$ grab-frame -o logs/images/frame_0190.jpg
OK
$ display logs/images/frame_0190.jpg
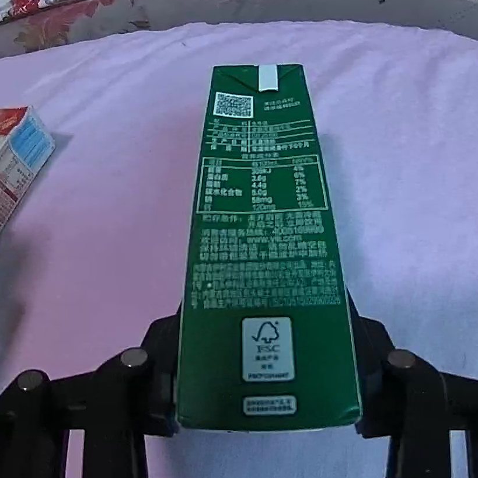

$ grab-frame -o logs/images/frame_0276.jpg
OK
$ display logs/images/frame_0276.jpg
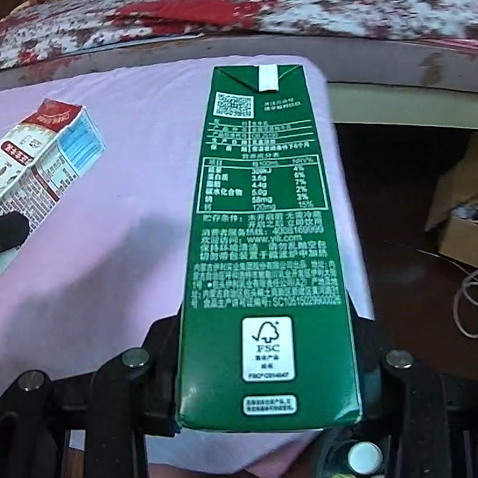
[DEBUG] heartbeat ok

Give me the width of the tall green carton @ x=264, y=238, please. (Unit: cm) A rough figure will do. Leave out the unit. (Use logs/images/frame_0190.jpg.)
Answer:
4
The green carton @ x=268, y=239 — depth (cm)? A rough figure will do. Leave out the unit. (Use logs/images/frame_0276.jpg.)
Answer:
9
